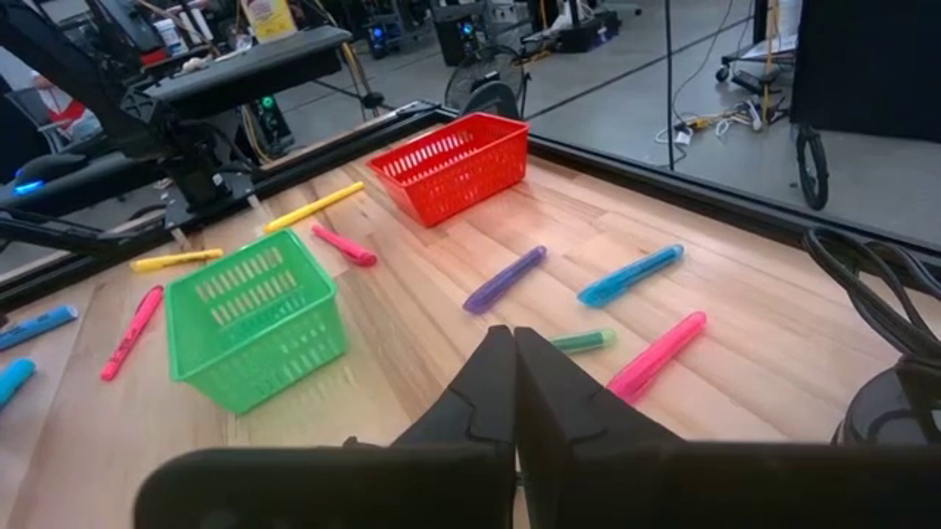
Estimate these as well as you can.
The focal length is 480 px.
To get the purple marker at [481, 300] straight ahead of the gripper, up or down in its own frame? down
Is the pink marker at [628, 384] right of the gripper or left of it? right
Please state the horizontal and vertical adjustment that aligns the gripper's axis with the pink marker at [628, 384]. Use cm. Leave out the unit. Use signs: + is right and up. (7.8, -9.5)
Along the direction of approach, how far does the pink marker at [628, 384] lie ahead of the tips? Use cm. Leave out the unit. 12.5
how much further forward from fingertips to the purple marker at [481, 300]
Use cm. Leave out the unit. 22.9
